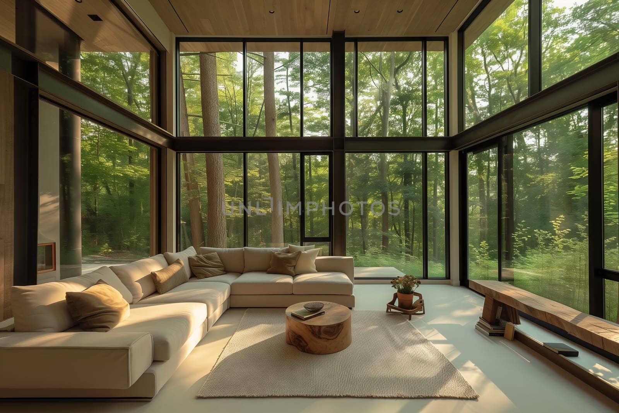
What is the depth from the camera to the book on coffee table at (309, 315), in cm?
299.8
